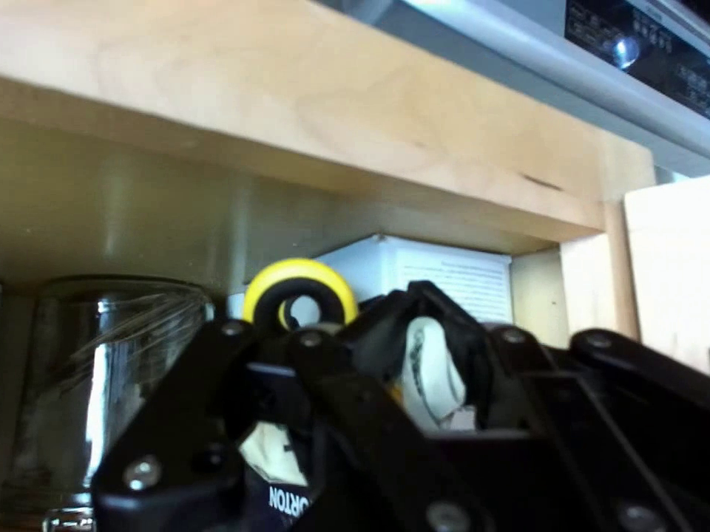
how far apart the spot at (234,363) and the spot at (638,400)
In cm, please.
They're about 8.3 centimeters apart.
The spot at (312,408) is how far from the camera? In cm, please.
It's 11.0 centimeters away.
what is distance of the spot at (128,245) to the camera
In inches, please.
Somewhere near 8.4 inches.
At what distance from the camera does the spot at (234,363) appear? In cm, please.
Looks like 11.1 centimeters.
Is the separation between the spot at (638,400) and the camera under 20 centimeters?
Yes
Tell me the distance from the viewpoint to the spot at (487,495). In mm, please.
Estimated at 84 millimeters.
